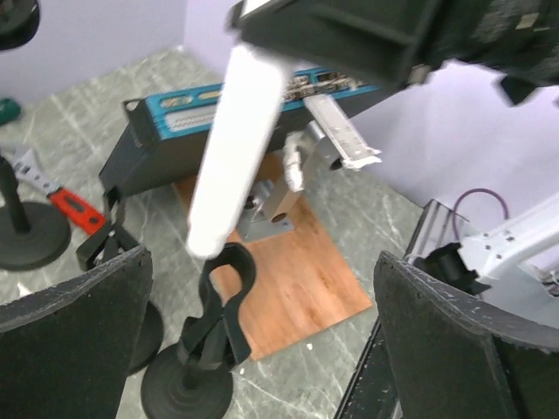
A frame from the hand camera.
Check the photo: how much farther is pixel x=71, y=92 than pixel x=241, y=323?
7.4 inches.
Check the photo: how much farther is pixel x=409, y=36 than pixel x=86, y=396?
3.1 inches.
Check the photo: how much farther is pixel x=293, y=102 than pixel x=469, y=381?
14.2 inches.
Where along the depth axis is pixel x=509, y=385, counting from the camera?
2.4 inches.
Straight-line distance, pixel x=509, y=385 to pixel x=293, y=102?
15.9 inches.
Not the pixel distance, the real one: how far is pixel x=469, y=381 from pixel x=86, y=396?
3.6 inches.
